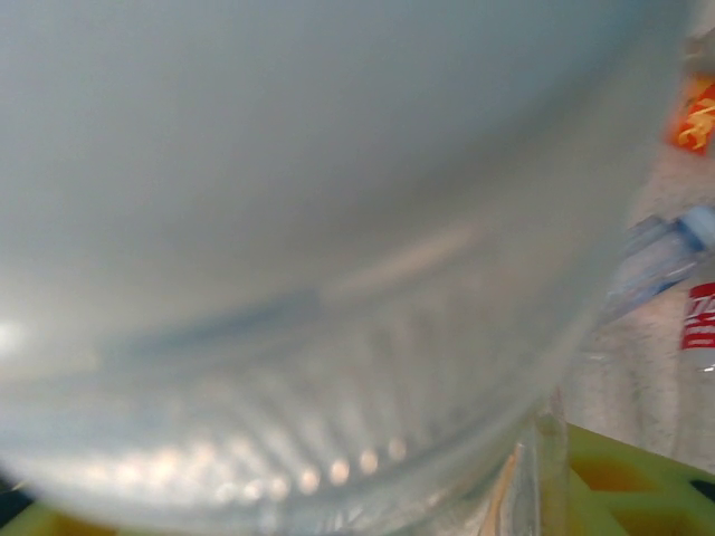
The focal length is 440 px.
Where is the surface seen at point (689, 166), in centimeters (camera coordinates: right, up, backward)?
(28.9, 9.2, -37.8)

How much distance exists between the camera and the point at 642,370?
0.341 metres

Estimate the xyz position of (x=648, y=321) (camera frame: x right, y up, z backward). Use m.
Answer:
(0.235, -0.039, -0.352)

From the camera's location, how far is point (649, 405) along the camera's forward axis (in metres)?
0.329

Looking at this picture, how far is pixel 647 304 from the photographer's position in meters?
0.357

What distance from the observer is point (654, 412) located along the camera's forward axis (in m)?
0.325

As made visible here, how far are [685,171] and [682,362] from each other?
0.171 m

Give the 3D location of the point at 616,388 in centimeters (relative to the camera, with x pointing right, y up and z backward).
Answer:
(20.6, -9.3, -34.8)

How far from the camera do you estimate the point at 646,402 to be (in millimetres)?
331

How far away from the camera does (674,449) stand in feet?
1.011

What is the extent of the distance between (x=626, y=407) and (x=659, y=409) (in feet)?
0.072

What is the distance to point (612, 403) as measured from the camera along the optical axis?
345 mm

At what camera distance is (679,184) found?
378 millimetres

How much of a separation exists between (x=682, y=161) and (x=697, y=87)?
0.218 ft

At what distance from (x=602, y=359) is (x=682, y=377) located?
0.055 metres

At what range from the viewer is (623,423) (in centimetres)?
33.4
